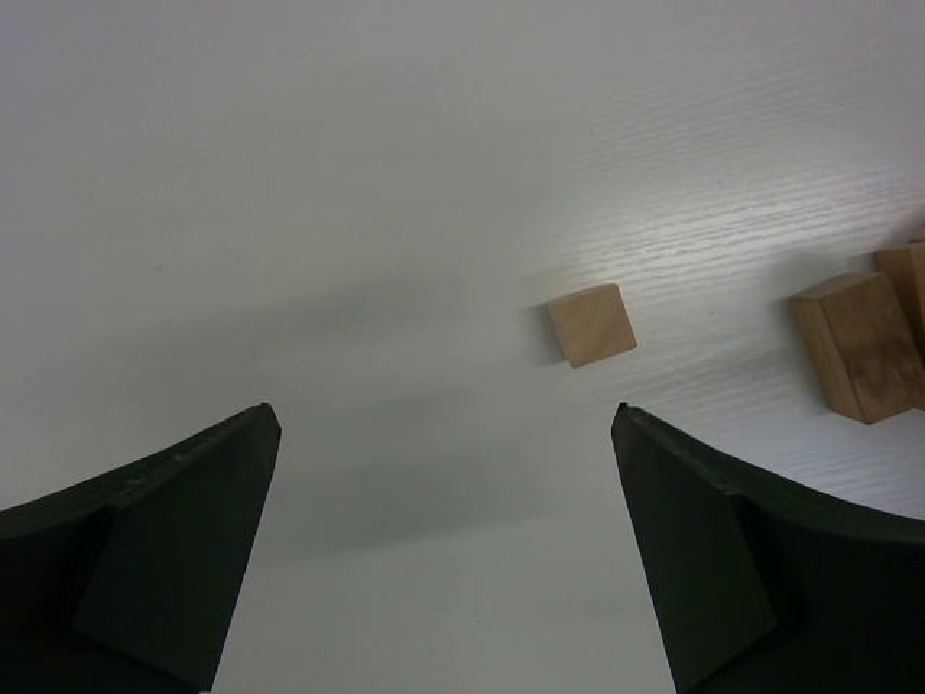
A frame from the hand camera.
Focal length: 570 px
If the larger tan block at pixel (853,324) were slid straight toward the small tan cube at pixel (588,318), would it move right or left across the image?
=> Left
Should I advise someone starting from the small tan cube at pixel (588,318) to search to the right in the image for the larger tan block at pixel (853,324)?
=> Yes
